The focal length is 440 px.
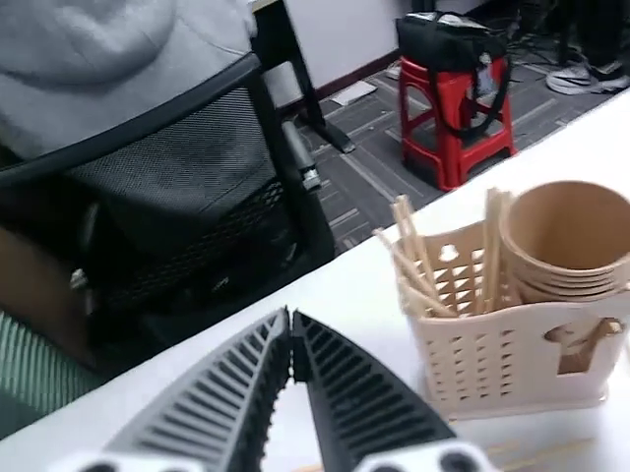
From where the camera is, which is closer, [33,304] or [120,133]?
[120,133]

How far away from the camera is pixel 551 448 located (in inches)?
13.60

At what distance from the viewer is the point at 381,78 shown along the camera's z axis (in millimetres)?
2276

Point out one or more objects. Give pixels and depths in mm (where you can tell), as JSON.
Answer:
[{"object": "red stool", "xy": [453, 109], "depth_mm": 1440}, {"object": "dark tiled floor", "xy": [374, 188], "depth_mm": 1688}, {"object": "black mesh chair", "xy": [178, 167]}, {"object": "black bag", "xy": [443, 44], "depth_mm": 1329}]

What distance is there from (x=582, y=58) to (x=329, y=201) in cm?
127.7

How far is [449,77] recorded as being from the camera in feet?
4.562

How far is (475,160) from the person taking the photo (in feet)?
5.062

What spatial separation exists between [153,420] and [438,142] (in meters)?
1.551

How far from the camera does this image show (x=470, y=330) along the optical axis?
0.278 m

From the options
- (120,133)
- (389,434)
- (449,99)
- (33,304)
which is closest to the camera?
(389,434)

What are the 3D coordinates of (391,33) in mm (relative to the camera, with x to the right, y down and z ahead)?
(382, -1021, 2241)

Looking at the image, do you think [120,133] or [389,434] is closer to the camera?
[389,434]

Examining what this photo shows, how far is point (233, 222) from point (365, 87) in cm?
166.2

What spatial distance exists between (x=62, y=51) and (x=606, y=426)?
82.1cm

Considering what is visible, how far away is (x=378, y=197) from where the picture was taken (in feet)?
5.396

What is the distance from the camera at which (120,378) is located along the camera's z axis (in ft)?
1.687

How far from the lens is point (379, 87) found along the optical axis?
221.8 cm

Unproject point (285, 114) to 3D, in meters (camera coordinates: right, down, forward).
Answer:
(-0.145, -0.610, 2.213)
